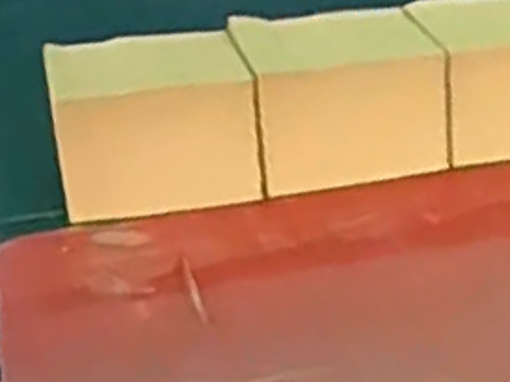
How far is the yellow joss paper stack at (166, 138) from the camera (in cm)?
97.6
